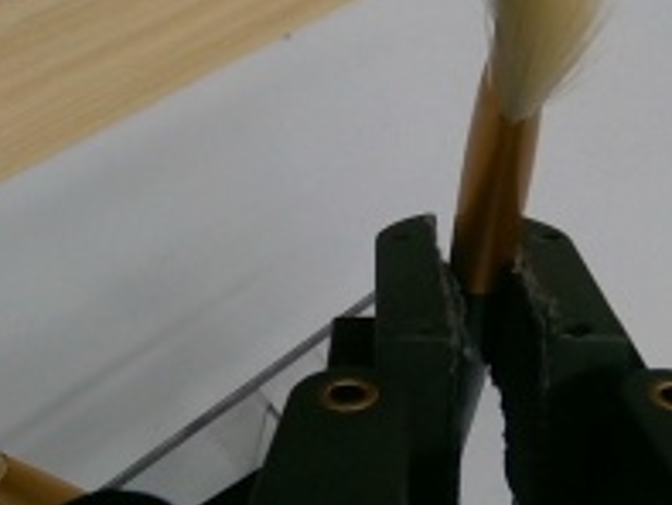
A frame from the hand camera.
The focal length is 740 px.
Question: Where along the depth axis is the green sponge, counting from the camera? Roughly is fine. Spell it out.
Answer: not found

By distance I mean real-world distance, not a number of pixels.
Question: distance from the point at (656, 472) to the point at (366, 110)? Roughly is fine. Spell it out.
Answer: twenty-five centimetres

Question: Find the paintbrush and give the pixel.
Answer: (496, 172)

